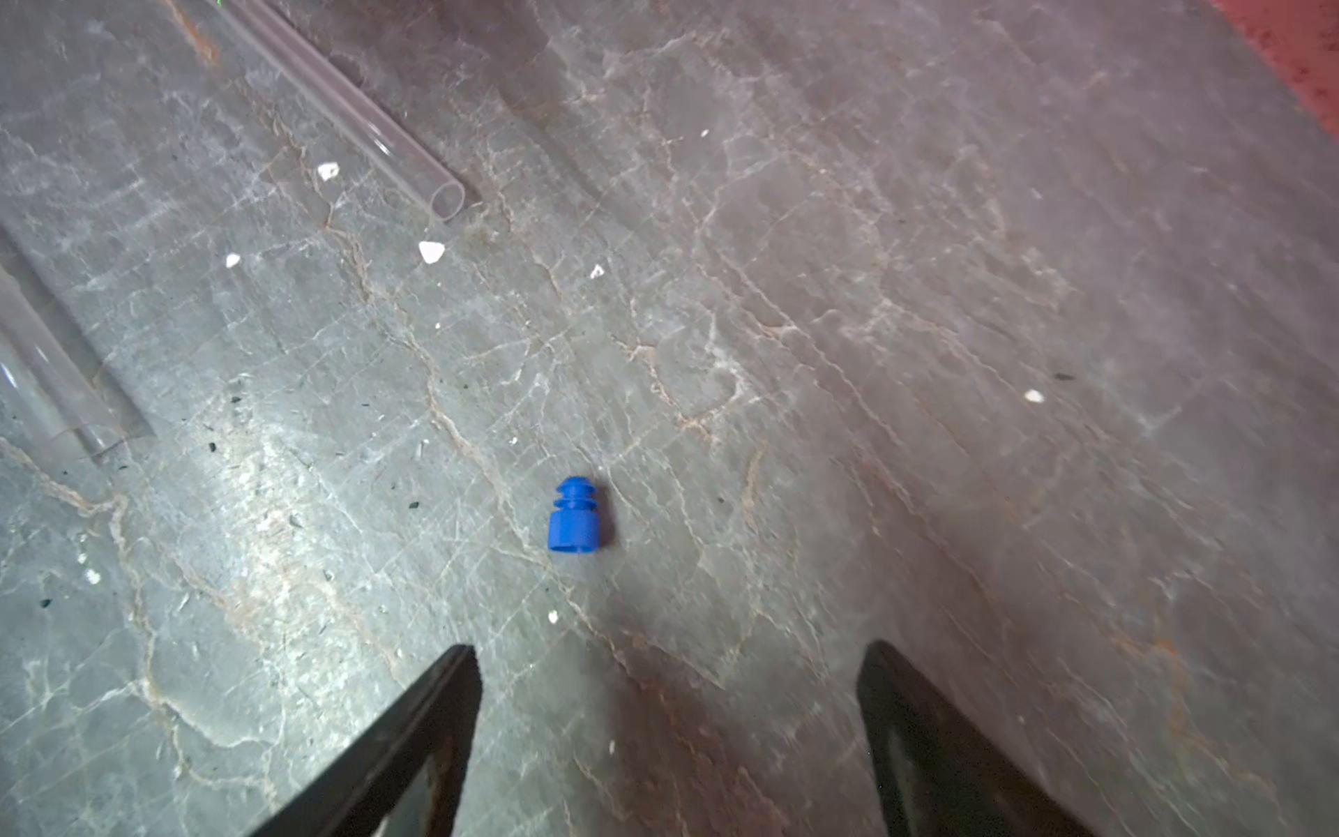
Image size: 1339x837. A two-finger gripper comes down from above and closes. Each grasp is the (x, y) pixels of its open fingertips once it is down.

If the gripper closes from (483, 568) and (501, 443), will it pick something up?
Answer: No

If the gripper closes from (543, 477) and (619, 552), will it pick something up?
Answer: Yes

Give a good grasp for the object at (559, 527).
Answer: [[515, 511], [633, 516]]

